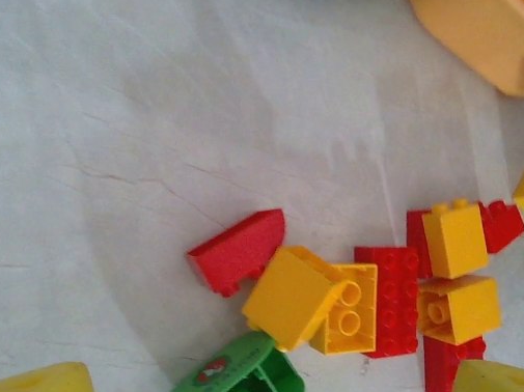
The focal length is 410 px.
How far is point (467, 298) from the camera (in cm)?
23.8
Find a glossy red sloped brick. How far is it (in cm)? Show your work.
Location: (501, 218)
Opposite edges: (498, 200), (507, 245)
Size in the image = √((507 − 498)² + (245 − 200)²) = 46 px
Physical size ≈ 2.9 cm
Depth = focal length × physical size ÷ size in the image = 410 × 2.9 ÷ 46 = 25.8 cm
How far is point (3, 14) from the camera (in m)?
0.181
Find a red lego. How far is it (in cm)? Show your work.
Location: (237, 254)
Opposite edges: (201, 278), (284, 229)
Size in the image = √((284 − 201)² + (278 − 229)²) = 96 px
Physical size ≈ 4.5 cm
Depth = focal length × physical size ÷ size in the image = 410 × 4.5 ÷ 96 = 19.2 cm
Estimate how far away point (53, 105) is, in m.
0.188
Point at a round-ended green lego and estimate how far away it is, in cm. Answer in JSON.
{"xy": [246, 391], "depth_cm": 18.1}
